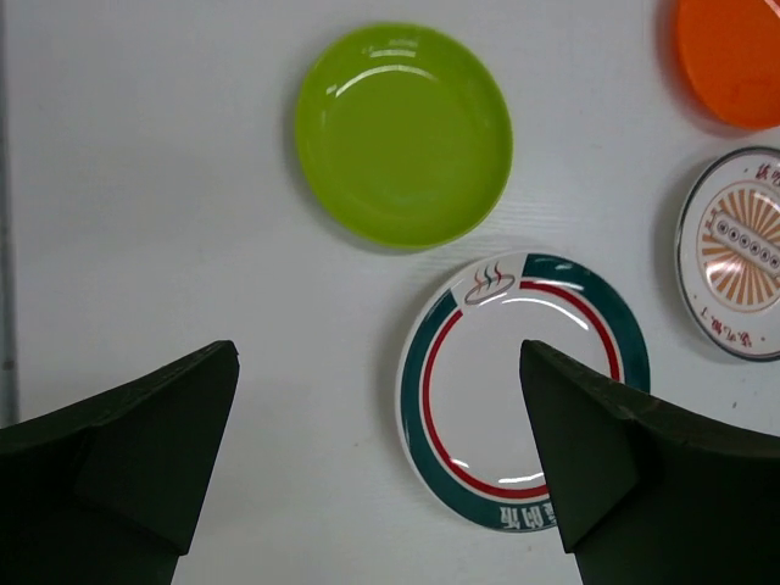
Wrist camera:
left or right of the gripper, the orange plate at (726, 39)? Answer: Right.
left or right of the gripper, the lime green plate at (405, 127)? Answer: Right.
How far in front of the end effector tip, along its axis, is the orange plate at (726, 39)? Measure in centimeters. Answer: 33.7 cm.
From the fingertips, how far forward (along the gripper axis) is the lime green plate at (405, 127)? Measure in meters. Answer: 0.217 m.
